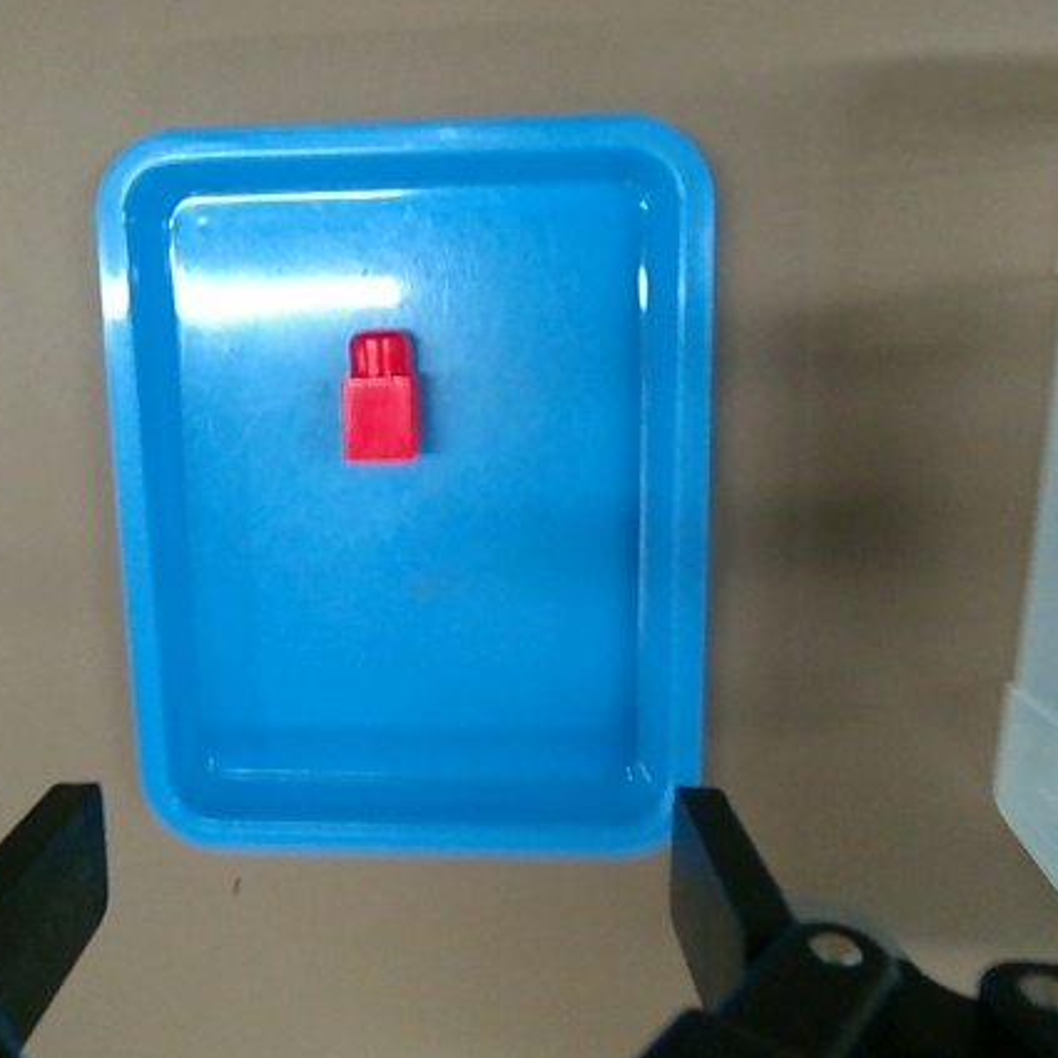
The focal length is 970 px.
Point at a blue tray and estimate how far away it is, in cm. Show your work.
Pixel: (444, 648)
Edges: (405, 125), (405, 850)
Apparent size = 850 - 125 = 725 px
True size ≈ 33.1 cm
Depth = focal length * true size / apparent size = 970 * 33.1 / 725 = 44.3 cm
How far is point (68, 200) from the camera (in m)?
0.443
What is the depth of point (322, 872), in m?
0.497
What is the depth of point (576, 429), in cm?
44.9
